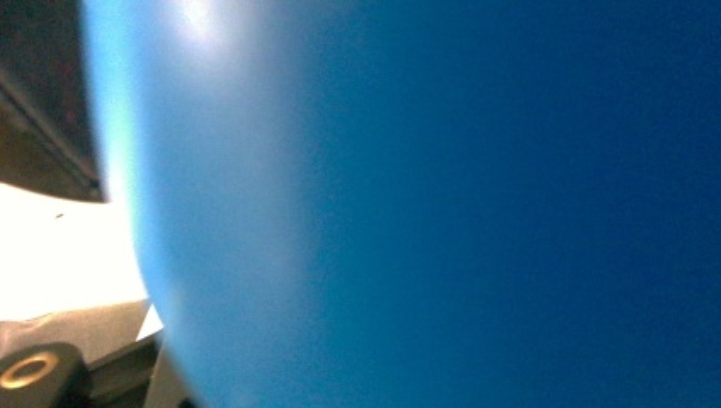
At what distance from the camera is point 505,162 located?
1.66 inches

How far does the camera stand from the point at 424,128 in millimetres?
43

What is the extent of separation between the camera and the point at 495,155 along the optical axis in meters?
0.04
